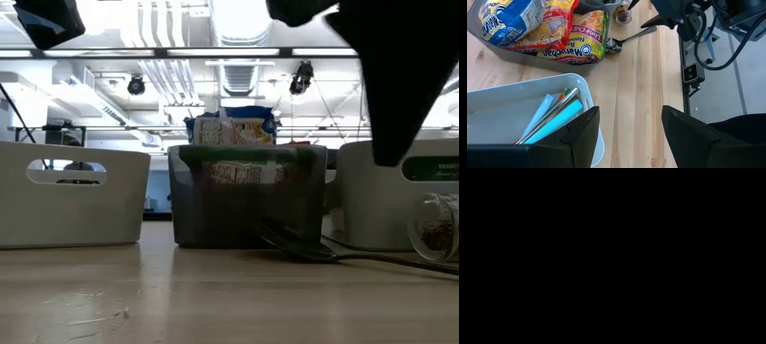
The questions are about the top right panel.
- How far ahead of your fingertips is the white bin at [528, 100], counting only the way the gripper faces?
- 145 mm
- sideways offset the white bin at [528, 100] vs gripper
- left: 169 mm
